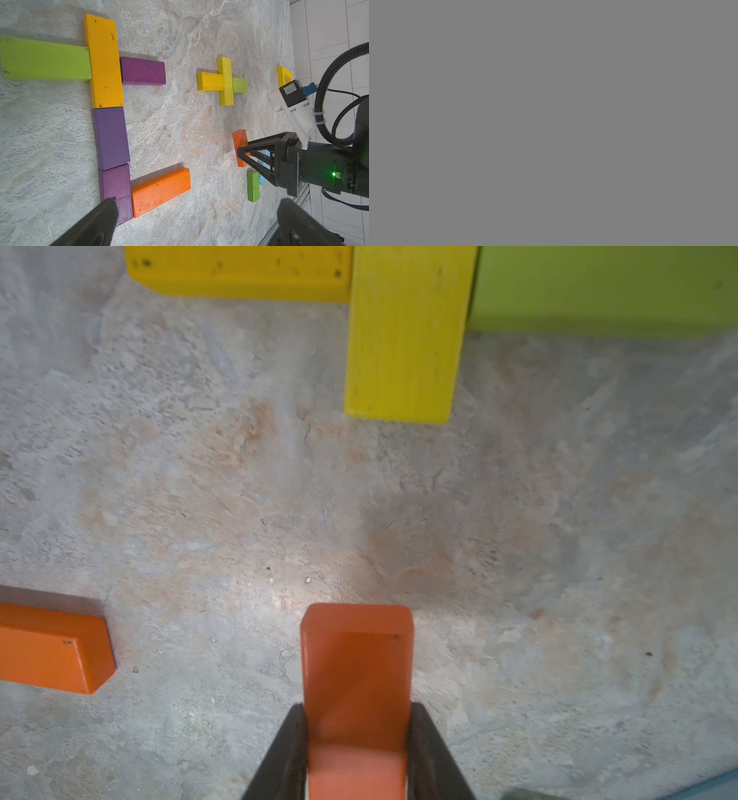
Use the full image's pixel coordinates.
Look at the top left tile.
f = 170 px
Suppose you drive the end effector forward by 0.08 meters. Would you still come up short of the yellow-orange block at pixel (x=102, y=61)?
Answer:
yes
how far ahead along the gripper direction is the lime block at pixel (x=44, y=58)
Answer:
approximately 8.3 centimeters
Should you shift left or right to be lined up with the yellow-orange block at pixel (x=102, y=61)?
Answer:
left
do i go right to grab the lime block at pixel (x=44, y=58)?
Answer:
no
